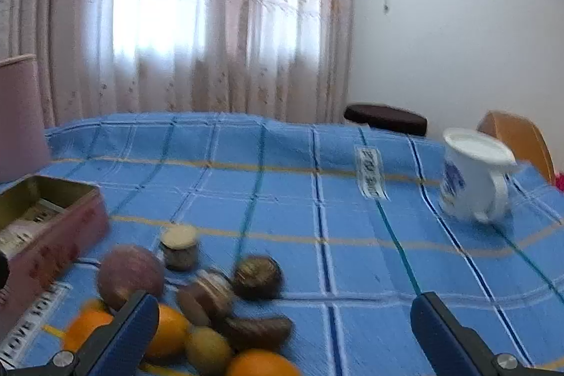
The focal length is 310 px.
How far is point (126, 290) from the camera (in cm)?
16.7
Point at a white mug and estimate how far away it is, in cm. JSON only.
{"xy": [478, 162], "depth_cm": 29.9}
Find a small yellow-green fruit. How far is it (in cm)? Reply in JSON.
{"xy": [209, 351], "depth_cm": 15.5}
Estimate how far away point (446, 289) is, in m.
0.23
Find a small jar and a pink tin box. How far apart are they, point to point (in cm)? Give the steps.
Small jar: pixel (178, 239), depth ≈ 23.7 cm
Pink tin box: pixel (70, 209), depth ≈ 22.6 cm
Offset across the image ≈ 10.8 cm
Depth offset = 23.7 − 22.6 = 1.1 cm
Distance = √(offset across the image² + depth offset²) = √(10.8² + 1.1²) = 10.9 cm
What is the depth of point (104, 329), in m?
0.08
